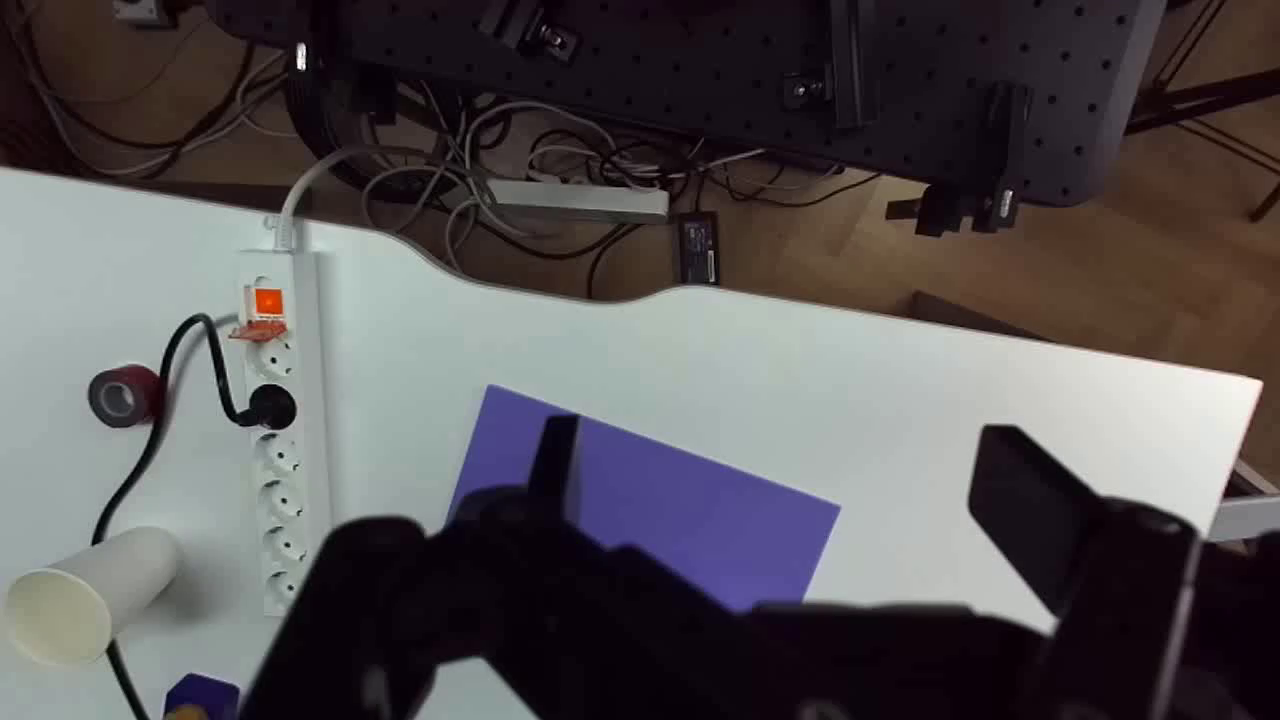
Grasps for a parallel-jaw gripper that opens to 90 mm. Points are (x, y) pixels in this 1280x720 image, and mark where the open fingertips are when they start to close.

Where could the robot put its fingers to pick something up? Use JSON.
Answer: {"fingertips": [[953, 173], [1037, 165]]}

